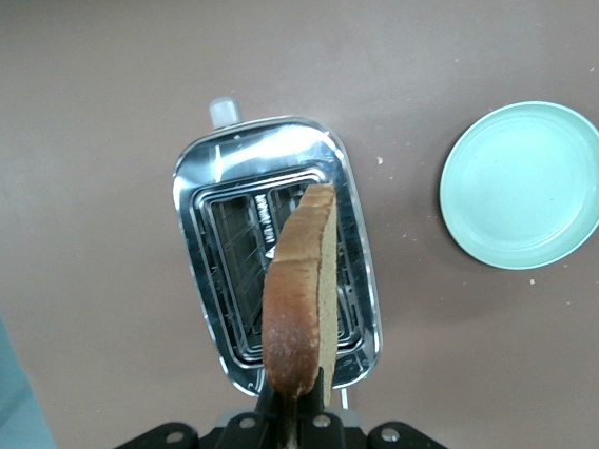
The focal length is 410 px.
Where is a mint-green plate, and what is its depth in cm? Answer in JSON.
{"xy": [528, 178], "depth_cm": 49.3}
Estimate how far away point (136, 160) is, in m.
0.518
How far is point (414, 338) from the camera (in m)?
0.552
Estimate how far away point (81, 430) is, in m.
0.609
